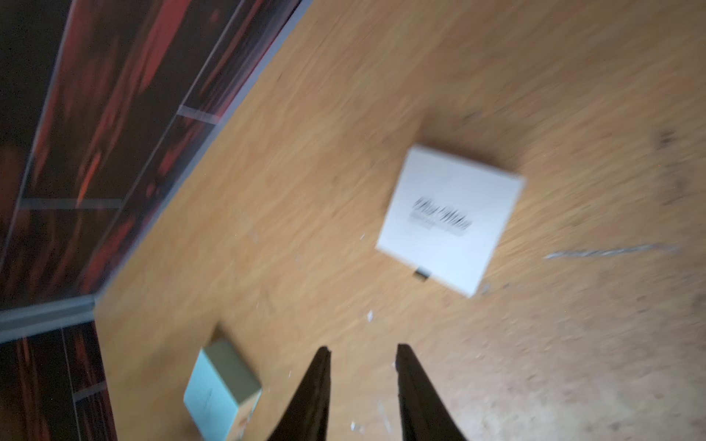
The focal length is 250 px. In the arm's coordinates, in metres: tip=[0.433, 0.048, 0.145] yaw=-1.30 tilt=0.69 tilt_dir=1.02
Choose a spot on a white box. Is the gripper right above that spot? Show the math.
White box: at (454, 198)
Spot straight below the gripper: (439, 286)
Gap right in the image: about 0.017 m
Gap up in the image: about 0.067 m
Image right, in the arm's axes = (cos(yaw), sin(yaw)) = (cos(-1.30), sin(-1.30)) = (0.267, -0.964)
Image up, in the arm's axes = (-sin(yaw), cos(yaw)) = (0.964, 0.267)
Move = gap right * image right + gap up * image up = 0.017 * (0.267, -0.964) + 0.067 * (0.964, 0.267) = (0.069, 0.002) m
Target = tip + move = (0.433, 0.048) + (0.069, 0.002) = (0.502, 0.050) m
Length of the move = sqrt(0.069^2 + 0.002^2) = 0.069 m
Lined up (within 0.02 m)? 0.069 >= 0.02, so no
